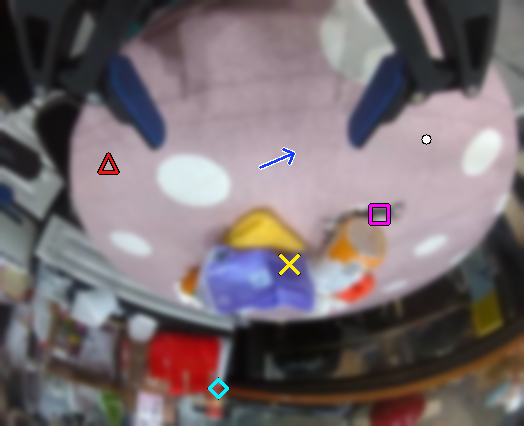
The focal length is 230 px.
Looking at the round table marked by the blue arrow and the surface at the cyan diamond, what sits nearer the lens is the round table marked by the blue arrow.
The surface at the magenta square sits 0.241 meters from the camera.
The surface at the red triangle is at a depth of 0.181 meters.
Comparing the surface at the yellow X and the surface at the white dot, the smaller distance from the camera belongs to the surface at the white dot.
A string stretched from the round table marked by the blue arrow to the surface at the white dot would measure 0.127 meters.
